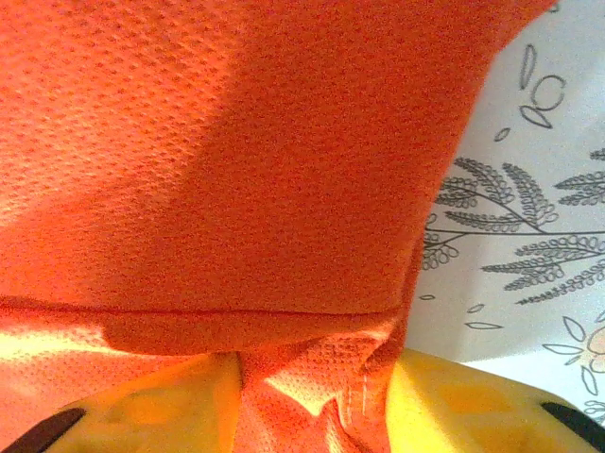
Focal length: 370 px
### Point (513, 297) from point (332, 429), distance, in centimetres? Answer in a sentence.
The distance from point (513, 297) to point (332, 429) is 5.7 cm.

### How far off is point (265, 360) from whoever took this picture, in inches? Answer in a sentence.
Point (265, 360) sits 3.5 in from the camera.

